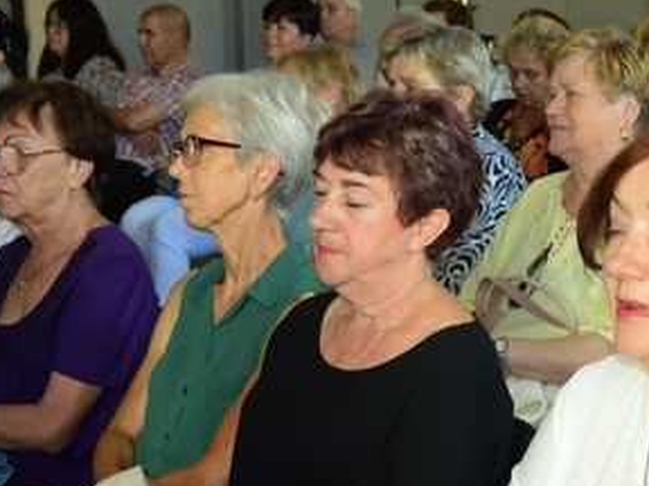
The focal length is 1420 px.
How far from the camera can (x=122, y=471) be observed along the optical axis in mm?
2373

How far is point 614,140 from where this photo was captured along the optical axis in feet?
10.7

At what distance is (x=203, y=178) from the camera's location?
2567 mm

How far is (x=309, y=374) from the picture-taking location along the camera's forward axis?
207 centimetres

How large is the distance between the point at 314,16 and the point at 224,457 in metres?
4.51

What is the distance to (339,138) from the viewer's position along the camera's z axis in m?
2.20

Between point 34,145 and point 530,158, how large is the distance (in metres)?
2.28

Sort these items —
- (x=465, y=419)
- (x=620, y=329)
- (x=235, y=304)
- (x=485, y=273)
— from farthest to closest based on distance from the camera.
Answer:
(x=485, y=273) > (x=235, y=304) > (x=465, y=419) > (x=620, y=329)

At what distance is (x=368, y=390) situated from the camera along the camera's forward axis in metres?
1.97

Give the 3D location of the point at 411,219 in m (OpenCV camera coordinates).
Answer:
(0.13, -0.04, 2.15)

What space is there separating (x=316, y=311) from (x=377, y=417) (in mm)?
300

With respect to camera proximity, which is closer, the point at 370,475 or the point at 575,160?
the point at 370,475

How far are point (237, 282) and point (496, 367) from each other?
2.27 ft

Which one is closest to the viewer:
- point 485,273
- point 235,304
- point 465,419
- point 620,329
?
point 620,329

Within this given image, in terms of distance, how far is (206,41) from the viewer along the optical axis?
921 cm

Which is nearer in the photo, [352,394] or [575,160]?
[352,394]

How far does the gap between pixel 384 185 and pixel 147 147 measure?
3.96m

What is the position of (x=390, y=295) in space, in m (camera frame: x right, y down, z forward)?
(0.10, 0.08, 2.09)

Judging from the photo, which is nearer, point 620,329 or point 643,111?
point 620,329

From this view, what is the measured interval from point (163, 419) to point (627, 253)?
3.54ft

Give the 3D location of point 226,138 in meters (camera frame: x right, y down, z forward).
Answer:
(-0.17, -0.19, 2.60)

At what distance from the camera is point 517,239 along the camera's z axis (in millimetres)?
3162

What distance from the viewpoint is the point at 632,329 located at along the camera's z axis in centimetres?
158
